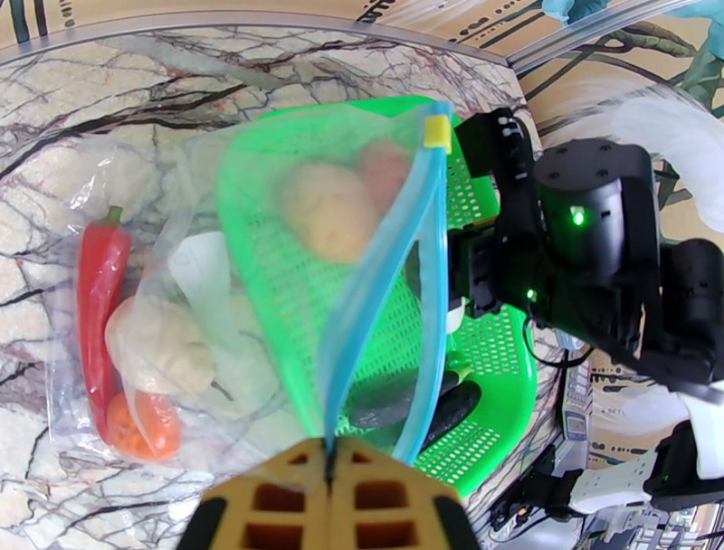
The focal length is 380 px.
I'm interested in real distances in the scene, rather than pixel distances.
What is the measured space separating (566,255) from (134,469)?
0.348 m

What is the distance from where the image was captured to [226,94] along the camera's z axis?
0.341 meters

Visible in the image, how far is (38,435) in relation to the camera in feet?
0.722

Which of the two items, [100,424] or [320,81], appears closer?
[100,424]

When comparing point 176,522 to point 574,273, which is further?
point 176,522

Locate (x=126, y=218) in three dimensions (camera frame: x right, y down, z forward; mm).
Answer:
(-180, -44, 288)

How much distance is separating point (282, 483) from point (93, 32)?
1.438ft

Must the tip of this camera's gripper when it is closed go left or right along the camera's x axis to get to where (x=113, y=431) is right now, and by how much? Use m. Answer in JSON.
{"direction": "left", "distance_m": 0.181}

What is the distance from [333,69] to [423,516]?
0.450m

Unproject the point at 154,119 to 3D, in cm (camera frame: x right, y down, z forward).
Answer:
(-17.0, -14.0, 30.5)

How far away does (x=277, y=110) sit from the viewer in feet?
1.180

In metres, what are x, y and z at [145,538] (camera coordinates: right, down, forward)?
(-0.176, 0.249, 0.243)

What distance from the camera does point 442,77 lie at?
0.500 m

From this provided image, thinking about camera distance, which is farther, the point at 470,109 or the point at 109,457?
the point at 470,109

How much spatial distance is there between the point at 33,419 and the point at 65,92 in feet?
0.996

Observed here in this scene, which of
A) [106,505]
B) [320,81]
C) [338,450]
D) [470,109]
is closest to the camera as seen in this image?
[338,450]

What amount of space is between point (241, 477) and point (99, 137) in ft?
1.084

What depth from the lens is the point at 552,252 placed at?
0.157 m

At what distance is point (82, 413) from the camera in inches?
9.67

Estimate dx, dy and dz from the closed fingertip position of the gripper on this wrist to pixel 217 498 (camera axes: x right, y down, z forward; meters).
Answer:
(-0.026, -0.003, -0.029)

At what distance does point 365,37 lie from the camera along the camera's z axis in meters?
0.436

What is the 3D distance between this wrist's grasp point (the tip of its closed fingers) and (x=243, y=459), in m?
0.252

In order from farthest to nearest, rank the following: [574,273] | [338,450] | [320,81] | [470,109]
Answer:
[470,109]
[320,81]
[574,273]
[338,450]

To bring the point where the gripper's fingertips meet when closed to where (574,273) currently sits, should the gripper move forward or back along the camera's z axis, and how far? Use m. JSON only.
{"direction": "forward", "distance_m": 0.058}

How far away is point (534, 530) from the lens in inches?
21.32

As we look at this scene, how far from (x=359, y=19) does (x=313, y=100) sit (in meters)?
0.166

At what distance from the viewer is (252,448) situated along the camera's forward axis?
29.9cm
